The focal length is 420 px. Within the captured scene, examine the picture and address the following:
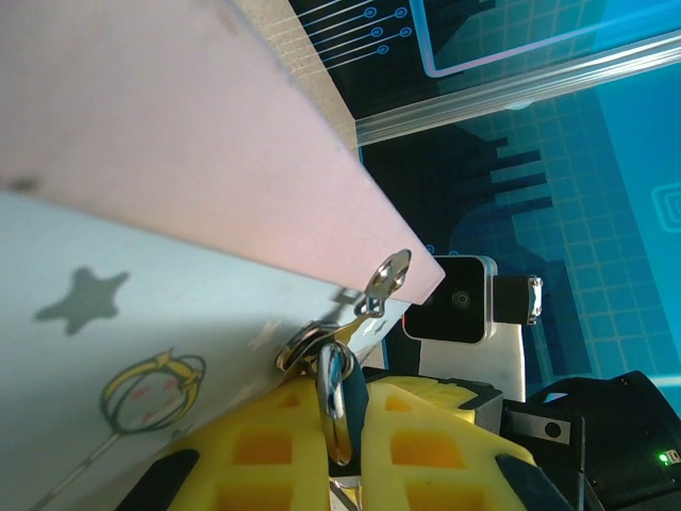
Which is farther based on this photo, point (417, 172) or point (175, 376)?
point (417, 172)

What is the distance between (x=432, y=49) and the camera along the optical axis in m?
0.638

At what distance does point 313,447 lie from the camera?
0.211 ft

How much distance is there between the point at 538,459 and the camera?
0.168 m

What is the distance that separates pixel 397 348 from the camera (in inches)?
27.67

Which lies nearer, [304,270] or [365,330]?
[304,270]

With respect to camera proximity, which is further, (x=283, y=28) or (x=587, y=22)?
(x=587, y=22)

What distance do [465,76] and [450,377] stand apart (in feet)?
2.091

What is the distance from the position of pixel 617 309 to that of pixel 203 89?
28.21 inches

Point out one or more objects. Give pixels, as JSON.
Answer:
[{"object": "hasp", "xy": [388, 277]}]

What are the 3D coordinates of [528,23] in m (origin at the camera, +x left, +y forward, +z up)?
(-0.278, 0.607, 0.342)

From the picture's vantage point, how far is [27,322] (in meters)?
0.043

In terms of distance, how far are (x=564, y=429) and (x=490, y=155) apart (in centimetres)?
63.6

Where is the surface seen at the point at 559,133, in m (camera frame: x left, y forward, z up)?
(-0.371, 0.697, 0.206)

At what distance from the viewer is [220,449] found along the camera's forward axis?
0.208 feet

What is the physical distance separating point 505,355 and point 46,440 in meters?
0.186

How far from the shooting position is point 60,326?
4.6cm

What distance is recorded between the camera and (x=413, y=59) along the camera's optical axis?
0.654m
